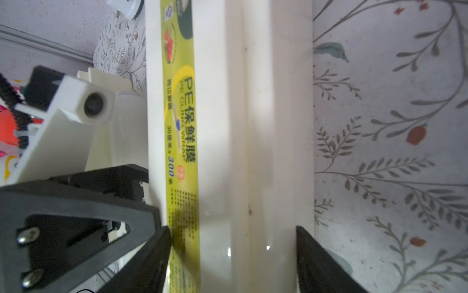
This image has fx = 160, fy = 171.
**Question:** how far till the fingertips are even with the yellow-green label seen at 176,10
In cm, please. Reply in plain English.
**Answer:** In the gripper's forward direction, the gap from the tips to the yellow-green label seen at 176,10 measures 5.5 centimeters.

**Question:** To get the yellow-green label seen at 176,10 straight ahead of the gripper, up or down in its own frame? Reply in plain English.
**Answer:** In the end effector's frame, pointing straight at the yellow-green label seen at 176,10 requires the gripper to move up.

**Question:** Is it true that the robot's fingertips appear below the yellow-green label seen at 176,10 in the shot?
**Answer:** Yes.

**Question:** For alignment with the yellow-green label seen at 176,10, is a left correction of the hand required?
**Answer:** Yes

